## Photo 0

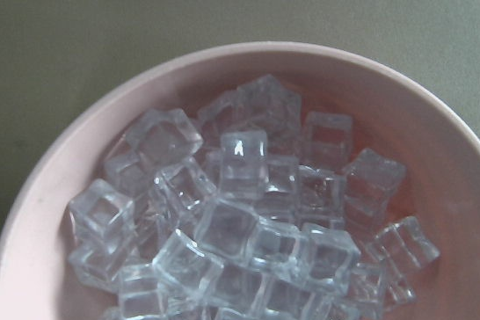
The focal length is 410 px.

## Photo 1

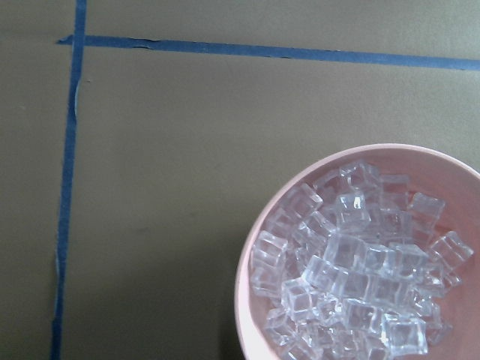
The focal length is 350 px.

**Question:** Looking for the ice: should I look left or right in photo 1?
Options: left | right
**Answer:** right

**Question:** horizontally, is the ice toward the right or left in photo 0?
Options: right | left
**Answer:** right

